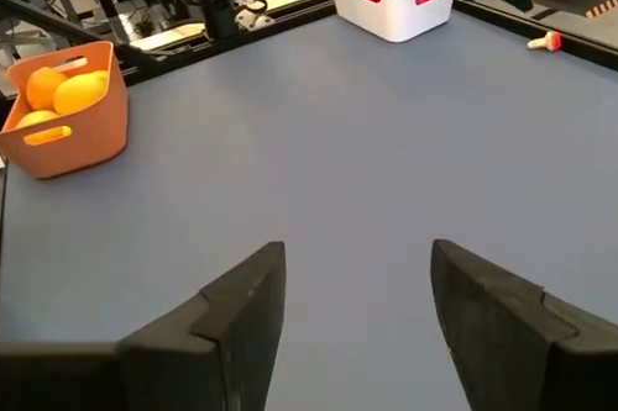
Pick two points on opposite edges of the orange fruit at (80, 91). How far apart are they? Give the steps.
Real size ≈ 7.6 cm
Edge pixels: (53, 105), (106, 79)
Size in pixels = √((106 − 53)² + (105 − 79)²) = 59 px
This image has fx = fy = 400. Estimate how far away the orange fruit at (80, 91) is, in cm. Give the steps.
Depth = focal length × real size ÷ size in pixels = 400 × 7.6 ÷ 59 = 51.5 cm
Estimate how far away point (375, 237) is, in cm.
35.8
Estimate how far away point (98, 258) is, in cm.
39.0
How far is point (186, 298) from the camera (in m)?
0.343
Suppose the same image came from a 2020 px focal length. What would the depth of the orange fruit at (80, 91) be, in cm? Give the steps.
Depth = focal length × real size ÷ size in pixels = 2020 × 7.6 ÷ 59 = 260.2 cm
